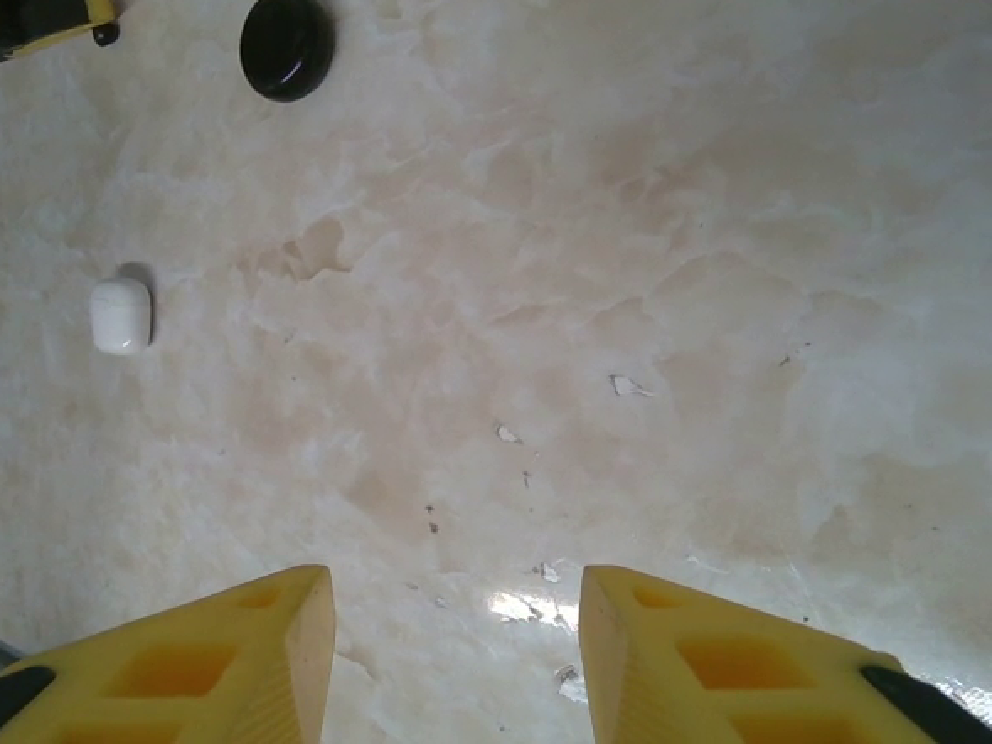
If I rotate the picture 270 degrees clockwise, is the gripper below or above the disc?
above

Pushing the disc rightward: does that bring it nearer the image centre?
yes

